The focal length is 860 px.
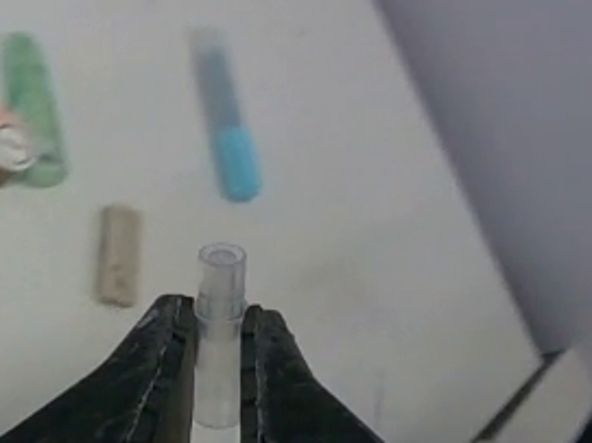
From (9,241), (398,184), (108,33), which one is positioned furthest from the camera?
(398,184)

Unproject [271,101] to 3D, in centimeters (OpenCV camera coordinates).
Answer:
(-1.7, -8.4, 60.3)

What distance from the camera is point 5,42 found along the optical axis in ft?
1.47

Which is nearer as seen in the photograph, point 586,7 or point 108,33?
point 108,33

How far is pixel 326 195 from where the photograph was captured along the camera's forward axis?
612mm

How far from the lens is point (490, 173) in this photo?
0.78m

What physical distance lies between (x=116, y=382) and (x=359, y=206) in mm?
538

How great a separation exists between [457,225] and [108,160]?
35.1 centimetres

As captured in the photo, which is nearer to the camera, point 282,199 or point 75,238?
point 75,238

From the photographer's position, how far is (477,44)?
75.3cm

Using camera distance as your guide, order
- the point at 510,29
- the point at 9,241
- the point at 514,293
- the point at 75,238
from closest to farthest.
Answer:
the point at 9,241 < the point at 75,238 < the point at 510,29 < the point at 514,293

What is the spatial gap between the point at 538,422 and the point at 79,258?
432 millimetres

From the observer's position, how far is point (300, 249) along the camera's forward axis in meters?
0.57

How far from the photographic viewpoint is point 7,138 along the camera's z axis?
40.1cm

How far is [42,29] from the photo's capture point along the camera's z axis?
47.4cm

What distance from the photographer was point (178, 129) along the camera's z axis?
52.5 cm

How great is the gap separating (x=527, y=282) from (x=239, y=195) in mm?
359

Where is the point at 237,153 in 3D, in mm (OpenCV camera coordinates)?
(-37, -42, 534)

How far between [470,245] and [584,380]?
0.17 meters

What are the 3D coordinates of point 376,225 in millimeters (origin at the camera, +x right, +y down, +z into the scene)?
(60, 3, 644)

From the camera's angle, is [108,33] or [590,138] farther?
[590,138]

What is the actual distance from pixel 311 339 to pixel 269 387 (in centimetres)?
45.2

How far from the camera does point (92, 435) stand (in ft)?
0.28
